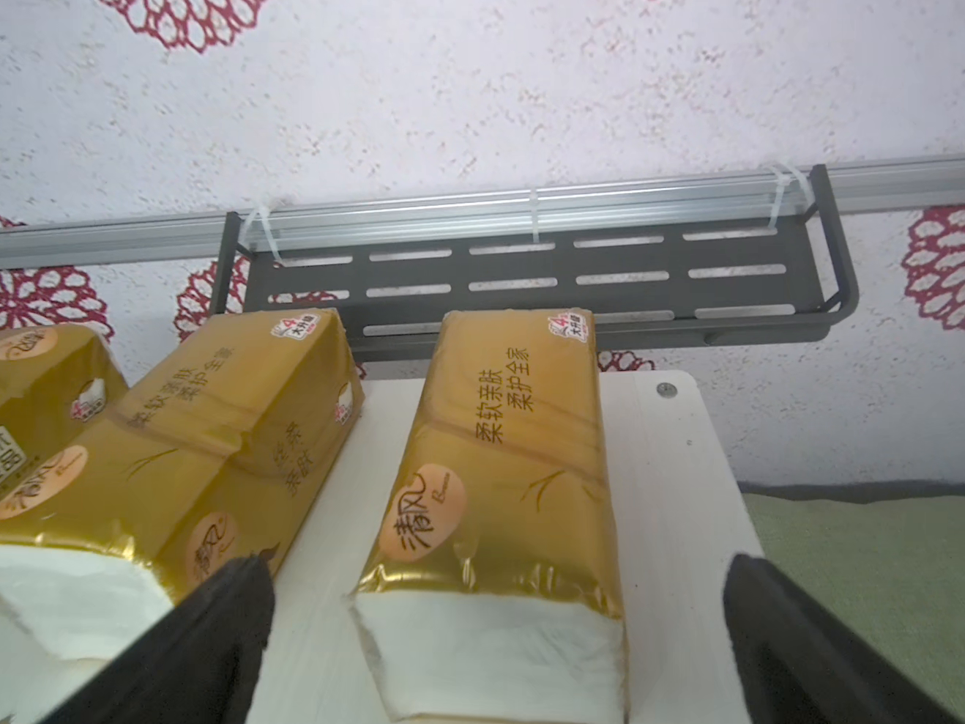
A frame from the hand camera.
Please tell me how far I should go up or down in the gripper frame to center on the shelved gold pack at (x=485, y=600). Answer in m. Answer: You'd move 0.04 metres down.
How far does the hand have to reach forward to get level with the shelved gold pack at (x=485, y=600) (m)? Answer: 0.03 metres more.
